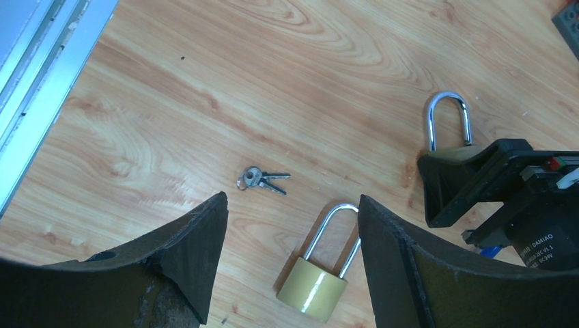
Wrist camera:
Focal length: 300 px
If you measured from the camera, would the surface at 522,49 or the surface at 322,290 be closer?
The surface at 322,290.
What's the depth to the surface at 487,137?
0.327 meters.
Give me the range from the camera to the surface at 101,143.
0.262 meters.
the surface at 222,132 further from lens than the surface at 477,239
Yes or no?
Yes.
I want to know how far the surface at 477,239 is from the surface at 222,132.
0.235 meters.
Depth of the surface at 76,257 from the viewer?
0.260 meters.
